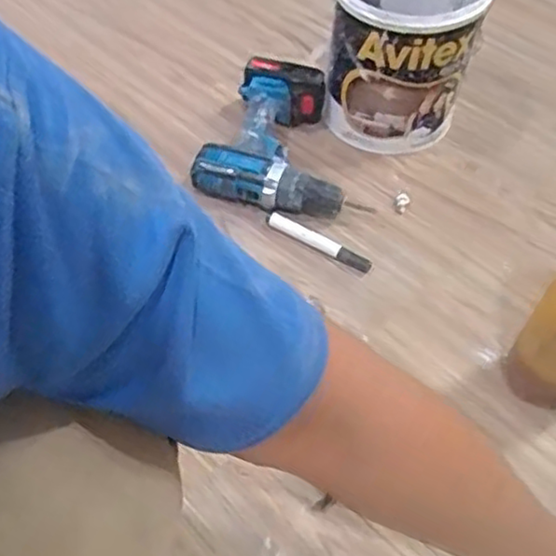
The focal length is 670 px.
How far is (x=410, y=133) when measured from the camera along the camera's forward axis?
88.8 cm

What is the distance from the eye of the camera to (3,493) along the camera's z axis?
0.238 metres

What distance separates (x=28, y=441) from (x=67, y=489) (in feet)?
0.083

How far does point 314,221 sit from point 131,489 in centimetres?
59.1

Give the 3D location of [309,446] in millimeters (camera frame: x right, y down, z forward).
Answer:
(16, 90, 348)

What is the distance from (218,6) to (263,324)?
951 millimetres

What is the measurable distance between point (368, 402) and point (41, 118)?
0.692ft

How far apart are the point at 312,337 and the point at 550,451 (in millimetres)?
452

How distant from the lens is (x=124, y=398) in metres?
0.265

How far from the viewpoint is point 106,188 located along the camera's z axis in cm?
22.8

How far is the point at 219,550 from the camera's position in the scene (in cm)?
58.4

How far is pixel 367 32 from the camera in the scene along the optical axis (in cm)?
80.4

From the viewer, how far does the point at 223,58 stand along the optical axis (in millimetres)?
1034

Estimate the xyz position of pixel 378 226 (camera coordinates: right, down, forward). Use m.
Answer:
(0.118, -0.058, 0.837)

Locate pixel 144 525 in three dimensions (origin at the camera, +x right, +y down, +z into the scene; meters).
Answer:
(-0.059, 0.109, 0.279)

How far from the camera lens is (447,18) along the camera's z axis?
77.6 cm

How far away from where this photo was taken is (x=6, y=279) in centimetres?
20.1
